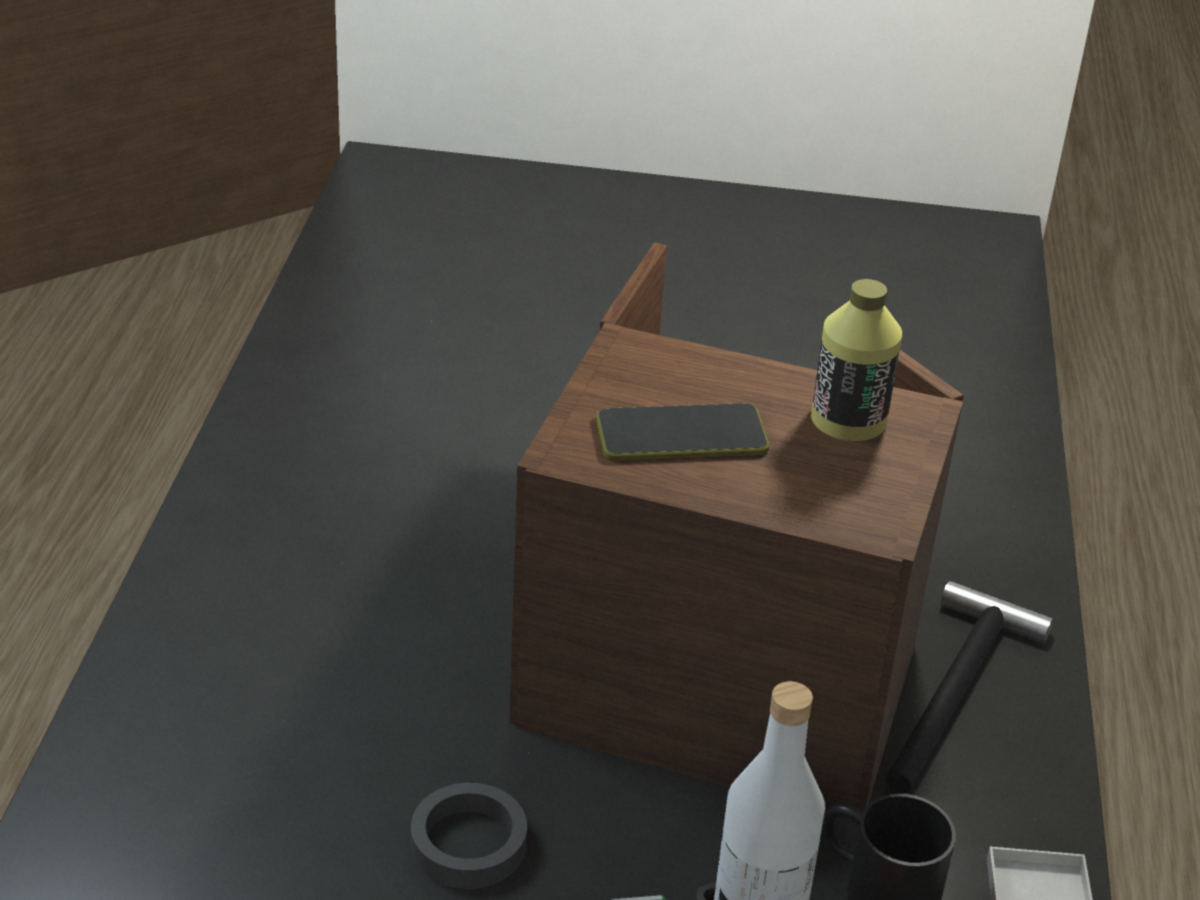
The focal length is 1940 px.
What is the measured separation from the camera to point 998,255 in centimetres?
257.1

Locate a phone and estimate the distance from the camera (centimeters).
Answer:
(681, 432), 168.0 centimeters

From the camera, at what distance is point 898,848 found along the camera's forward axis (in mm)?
1695

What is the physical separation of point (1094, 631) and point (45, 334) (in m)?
2.031

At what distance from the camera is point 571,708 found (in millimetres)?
1783

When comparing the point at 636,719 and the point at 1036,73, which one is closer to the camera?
the point at 636,719

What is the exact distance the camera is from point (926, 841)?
5.496 ft

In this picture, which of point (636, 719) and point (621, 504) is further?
point (636, 719)

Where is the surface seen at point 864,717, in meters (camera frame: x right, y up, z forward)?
(0.229, -0.232, 1.675)

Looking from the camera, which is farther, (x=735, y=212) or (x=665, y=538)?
(x=735, y=212)

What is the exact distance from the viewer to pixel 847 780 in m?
1.724

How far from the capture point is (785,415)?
5.652 feet

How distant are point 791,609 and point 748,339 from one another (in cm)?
79.2

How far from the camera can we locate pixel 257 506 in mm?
2067

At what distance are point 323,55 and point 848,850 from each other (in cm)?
270.1

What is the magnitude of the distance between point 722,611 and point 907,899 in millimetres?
285

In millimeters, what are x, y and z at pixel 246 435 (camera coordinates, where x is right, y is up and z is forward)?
(-396, 16, 2168)

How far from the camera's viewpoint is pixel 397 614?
1941 millimetres
